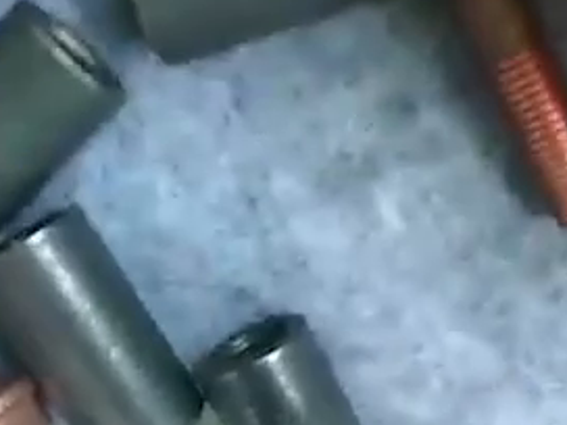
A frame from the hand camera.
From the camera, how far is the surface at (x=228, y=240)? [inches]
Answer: 5.3 inches
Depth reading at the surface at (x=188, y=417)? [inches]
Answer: 5.0 inches
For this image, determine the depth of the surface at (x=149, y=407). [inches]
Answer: 4.8 inches
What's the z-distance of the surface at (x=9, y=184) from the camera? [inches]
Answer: 4.6 inches
